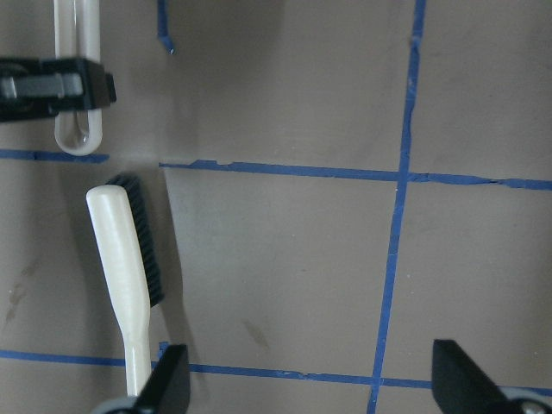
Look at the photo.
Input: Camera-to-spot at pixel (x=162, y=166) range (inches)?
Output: 15.9 inches
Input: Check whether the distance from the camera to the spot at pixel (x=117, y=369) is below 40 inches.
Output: Yes
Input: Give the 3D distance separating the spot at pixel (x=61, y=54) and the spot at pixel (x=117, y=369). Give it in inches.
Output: 13.4 inches
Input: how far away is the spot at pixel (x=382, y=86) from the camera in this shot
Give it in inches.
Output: 15.1 inches
